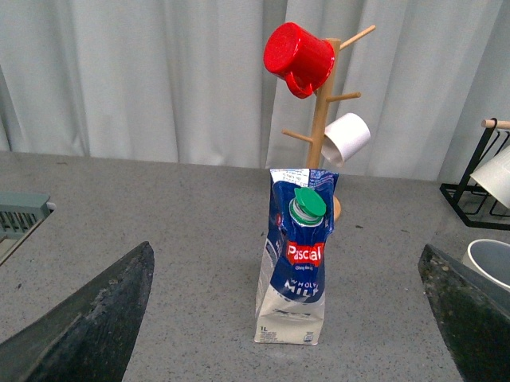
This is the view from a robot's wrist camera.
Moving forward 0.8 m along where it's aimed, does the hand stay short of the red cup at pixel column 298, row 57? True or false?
False.
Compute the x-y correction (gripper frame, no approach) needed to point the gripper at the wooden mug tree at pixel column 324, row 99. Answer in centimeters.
To line the gripper up with the wooden mug tree at pixel column 324, row 99 in its own frame, it should move 9.5 cm right and 4.4 cm down.
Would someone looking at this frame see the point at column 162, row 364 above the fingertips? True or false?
False.
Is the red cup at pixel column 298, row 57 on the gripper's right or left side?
Hmm, right.
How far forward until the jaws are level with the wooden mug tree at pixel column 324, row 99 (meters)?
About 0.404 m along the axis.
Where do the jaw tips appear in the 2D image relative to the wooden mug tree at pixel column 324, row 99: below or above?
In the 2D image, the jaw tips are below the wooden mug tree at pixel column 324, row 99.
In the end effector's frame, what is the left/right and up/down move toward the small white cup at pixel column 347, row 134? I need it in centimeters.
Move the gripper 14.0 cm right and 10.3 cm down.
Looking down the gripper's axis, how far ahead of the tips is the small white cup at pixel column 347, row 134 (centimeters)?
41.3 cm or so.
